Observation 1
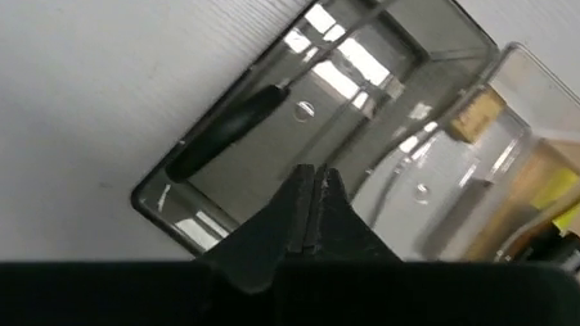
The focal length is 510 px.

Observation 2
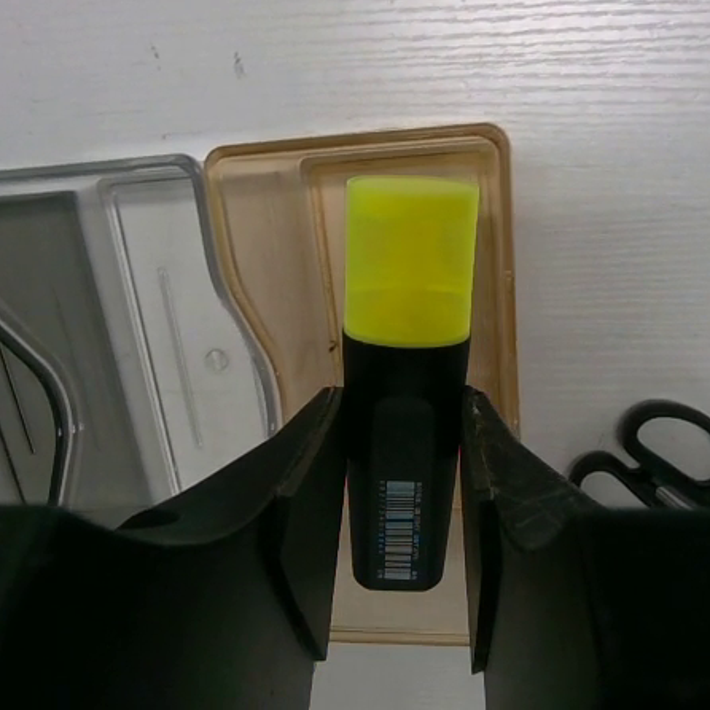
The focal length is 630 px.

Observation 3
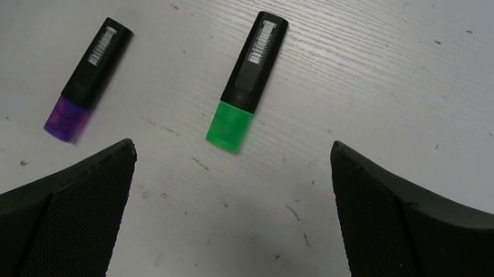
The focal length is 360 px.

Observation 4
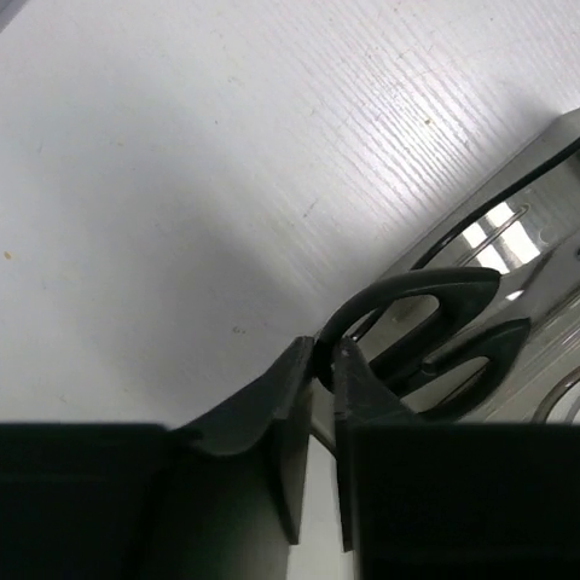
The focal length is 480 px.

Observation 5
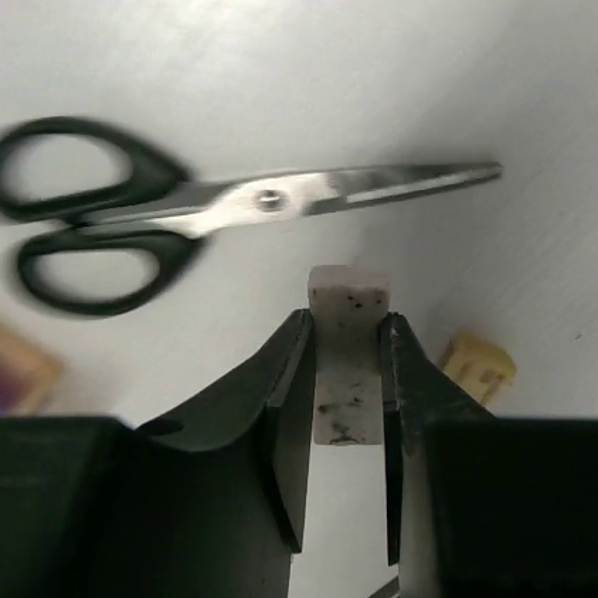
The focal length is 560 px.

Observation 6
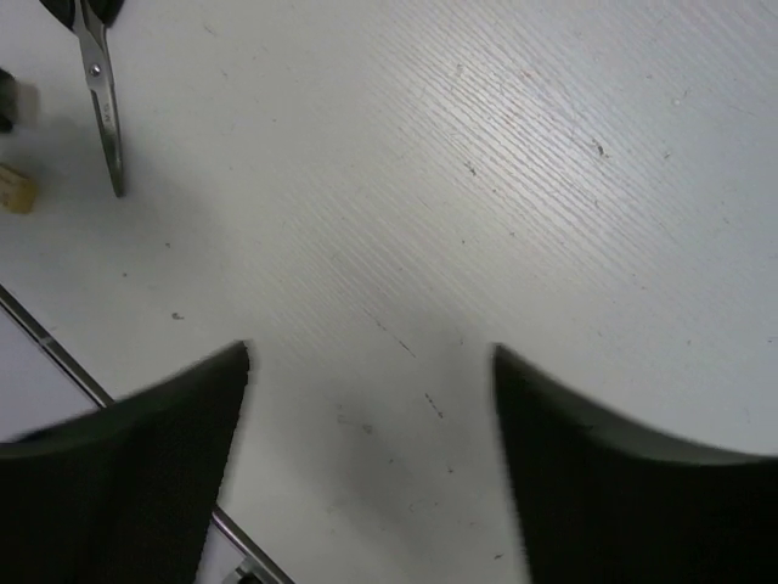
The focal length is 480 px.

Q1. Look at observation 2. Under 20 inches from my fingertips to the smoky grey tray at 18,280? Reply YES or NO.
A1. YES

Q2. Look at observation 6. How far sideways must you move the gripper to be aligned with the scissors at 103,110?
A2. left: 6.3 inches

